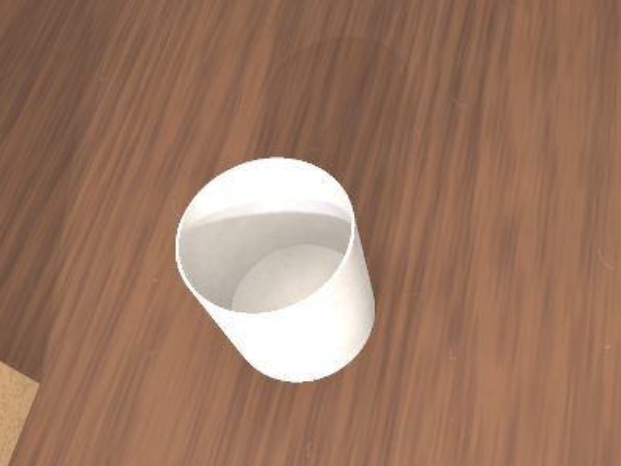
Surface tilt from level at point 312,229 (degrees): 90
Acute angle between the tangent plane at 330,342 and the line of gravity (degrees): 0
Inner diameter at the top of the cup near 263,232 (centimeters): 6.8
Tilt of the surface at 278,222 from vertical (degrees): 0
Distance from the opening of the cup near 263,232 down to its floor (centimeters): 6.8
